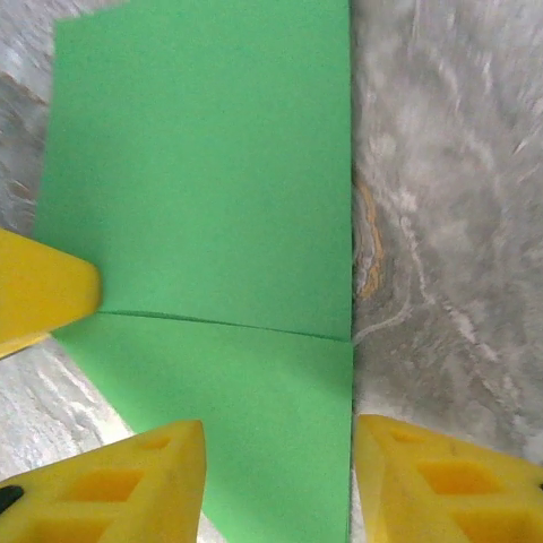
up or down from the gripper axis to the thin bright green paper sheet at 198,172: Up.
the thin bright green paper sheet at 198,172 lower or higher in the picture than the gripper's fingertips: Higher.
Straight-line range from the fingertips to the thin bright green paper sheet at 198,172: 3.2 inches.
